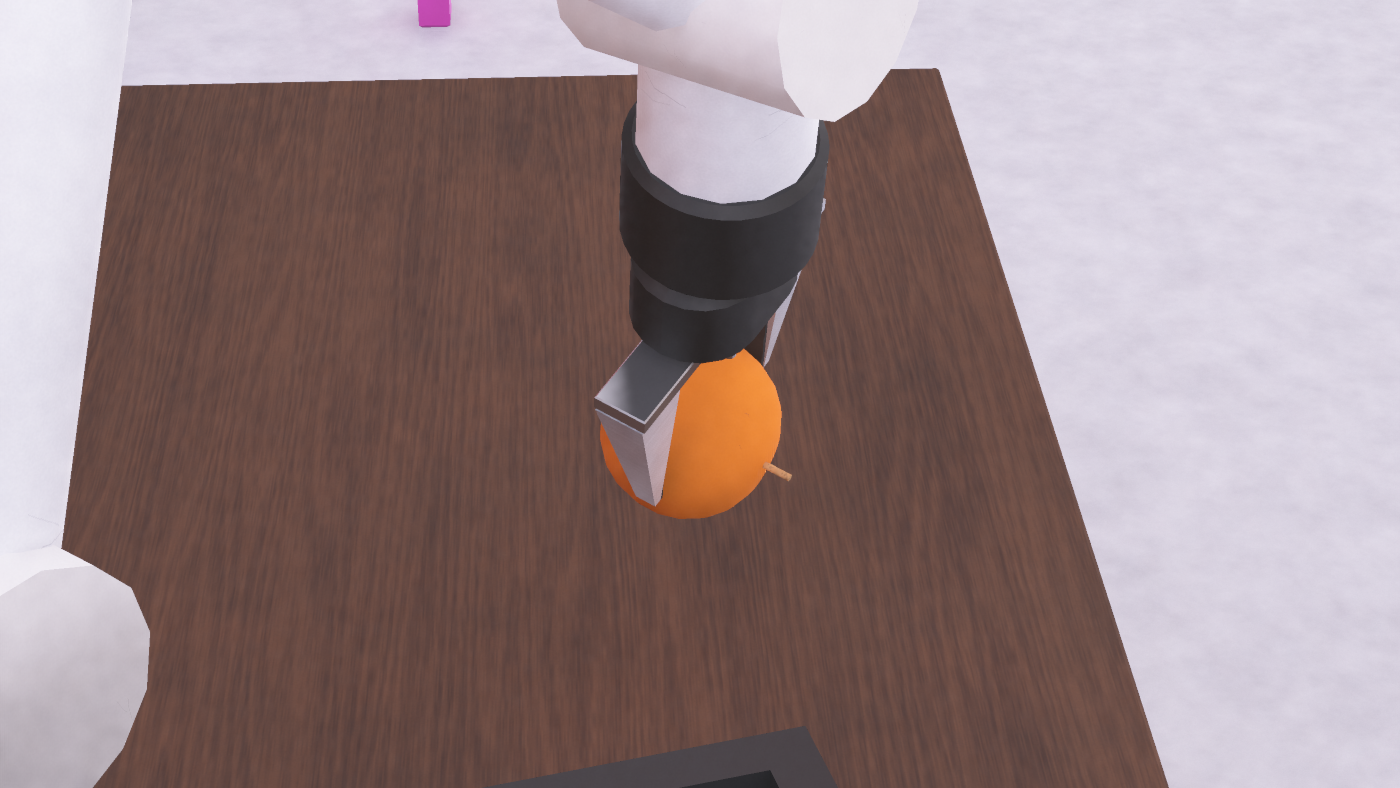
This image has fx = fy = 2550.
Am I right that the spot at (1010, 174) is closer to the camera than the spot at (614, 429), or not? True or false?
False

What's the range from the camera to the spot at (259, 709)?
Estimated at 90.6 cm.

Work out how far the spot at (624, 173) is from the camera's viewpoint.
Looks like 76.3 cm.

